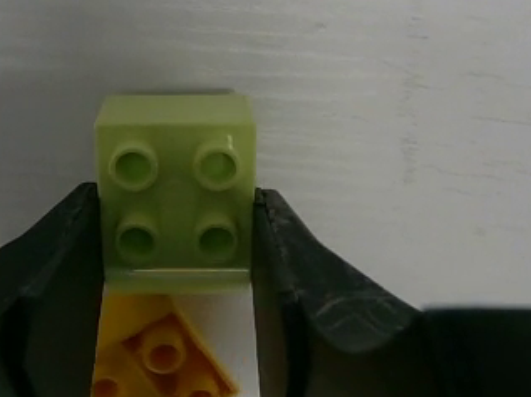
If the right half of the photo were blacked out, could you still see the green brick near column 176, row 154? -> Yes
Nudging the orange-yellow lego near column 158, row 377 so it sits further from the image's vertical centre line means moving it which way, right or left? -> Left
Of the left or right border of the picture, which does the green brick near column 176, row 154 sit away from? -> Right
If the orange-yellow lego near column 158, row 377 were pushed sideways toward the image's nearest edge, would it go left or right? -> Left
